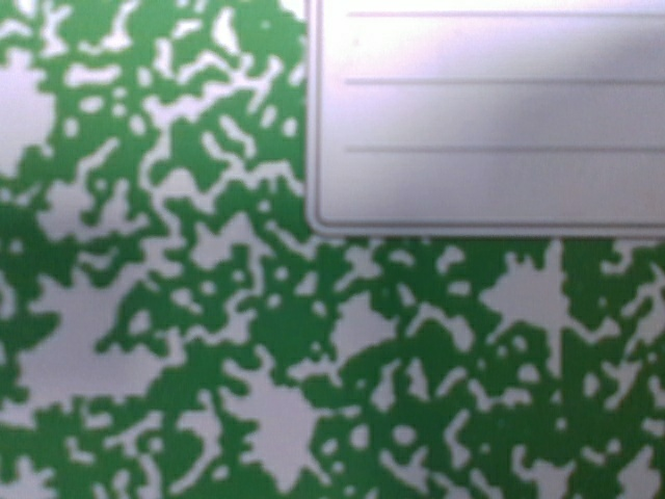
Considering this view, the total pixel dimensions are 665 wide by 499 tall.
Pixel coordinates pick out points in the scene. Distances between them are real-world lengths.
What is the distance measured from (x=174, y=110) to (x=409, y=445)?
0.043 meters

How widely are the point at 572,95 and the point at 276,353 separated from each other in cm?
4.1

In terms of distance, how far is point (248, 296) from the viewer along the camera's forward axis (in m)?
0.067

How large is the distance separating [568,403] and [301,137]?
0.130 feet

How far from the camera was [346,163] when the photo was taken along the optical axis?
0.067 metres

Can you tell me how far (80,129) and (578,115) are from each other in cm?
5.2

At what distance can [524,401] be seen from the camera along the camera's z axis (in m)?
0.067

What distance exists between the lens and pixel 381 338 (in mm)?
67

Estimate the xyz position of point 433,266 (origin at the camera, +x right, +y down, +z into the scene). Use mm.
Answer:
(11, 2, 67)

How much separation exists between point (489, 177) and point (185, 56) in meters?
0.035

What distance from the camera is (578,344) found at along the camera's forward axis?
67 millimetres

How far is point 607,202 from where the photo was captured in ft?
0.219

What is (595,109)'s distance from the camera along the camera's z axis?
0.220ft

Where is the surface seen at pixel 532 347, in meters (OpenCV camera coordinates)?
(0.021, 0.010, 0.067)

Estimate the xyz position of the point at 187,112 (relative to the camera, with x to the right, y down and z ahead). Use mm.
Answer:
(-15, -15, 67)

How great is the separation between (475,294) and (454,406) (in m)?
0.012

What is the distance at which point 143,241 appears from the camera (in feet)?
0.219

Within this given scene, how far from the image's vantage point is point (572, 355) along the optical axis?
0.219 feet
